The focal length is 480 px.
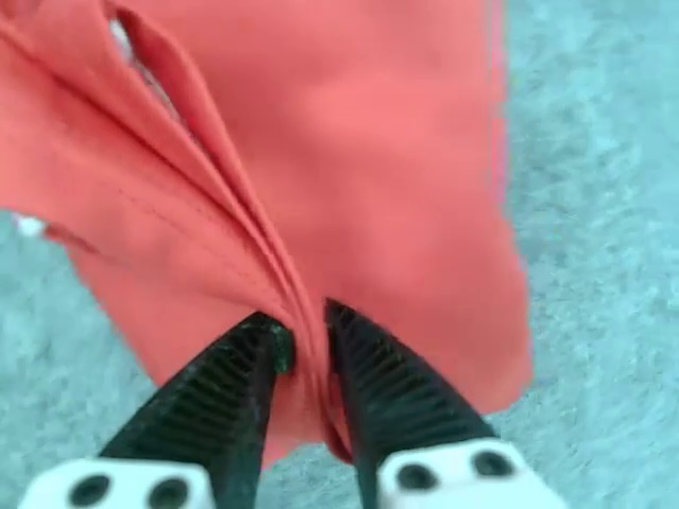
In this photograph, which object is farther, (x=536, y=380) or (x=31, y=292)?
(x=536, y=380)

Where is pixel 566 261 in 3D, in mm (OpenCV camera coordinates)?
(87, 5, 181)

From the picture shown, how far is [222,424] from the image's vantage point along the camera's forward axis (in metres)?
0.088

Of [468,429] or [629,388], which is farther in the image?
[629,388]

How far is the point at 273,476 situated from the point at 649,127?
0.192 m

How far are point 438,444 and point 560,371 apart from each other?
0.149 metres

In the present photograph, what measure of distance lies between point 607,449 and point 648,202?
5.25 inches

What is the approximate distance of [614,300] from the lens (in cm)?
19.5

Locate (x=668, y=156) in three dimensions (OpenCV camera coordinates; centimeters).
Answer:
(11.7, -3.2, 16.8)

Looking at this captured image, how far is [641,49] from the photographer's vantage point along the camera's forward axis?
5.86 inches

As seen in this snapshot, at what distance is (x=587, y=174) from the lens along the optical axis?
166 mm

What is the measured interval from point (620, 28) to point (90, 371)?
0.199 m

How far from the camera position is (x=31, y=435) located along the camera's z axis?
0.166 m

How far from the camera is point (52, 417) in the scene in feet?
0.540

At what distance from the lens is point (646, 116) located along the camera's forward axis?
16.0 centimetres

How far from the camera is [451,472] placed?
7.6 cm

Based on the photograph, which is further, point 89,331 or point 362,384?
point 89,331
